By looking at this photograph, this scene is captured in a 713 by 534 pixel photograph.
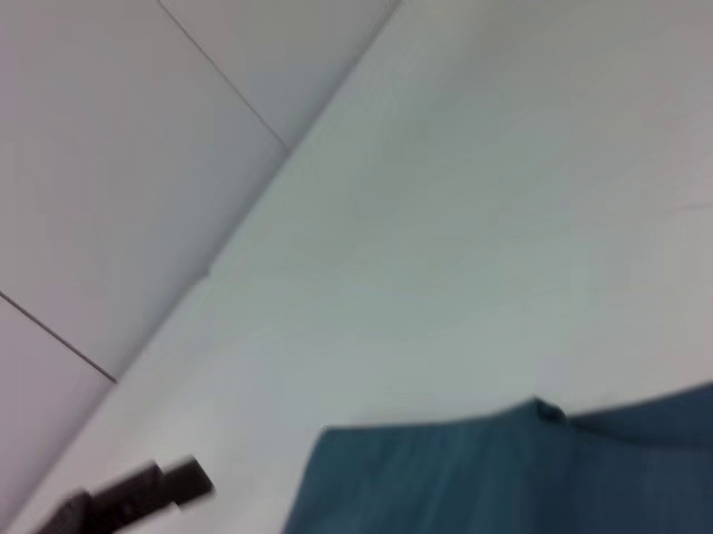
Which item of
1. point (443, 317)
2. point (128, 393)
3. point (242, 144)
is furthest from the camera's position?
point (242, 144)

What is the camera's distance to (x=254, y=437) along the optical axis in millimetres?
498

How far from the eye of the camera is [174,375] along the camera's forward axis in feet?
2.196

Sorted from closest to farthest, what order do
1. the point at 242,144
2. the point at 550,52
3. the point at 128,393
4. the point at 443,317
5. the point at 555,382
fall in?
the point at 555,382 → the point at 443,317 → the point at 550,52 → the point at 128,393 → the point at 242,144

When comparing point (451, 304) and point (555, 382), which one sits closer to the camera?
point (555, 382)

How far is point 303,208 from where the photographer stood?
752mm

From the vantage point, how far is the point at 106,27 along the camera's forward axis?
0.783 metres

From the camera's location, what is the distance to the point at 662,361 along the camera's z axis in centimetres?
31.4

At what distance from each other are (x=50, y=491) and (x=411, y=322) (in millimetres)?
440

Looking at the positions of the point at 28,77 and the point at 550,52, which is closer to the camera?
the point at 550,52

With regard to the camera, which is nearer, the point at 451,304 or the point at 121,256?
the point at 451,304

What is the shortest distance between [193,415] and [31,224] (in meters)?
0.309

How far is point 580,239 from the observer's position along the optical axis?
41.0 centimetres

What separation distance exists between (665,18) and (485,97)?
16.8 centimetres

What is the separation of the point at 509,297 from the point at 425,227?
0.472ft

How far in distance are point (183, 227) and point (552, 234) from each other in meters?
0.540

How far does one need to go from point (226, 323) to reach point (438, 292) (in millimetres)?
281

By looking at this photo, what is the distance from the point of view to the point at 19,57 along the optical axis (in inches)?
28.47

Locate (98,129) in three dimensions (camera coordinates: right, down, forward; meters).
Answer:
(-0.302, -0.162, 0.779)

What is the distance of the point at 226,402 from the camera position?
1.846ft

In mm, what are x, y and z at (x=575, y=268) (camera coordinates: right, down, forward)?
(124, -1, 394)

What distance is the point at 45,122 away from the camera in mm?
741

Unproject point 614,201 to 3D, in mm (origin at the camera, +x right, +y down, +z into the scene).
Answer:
(153, -42, 413)
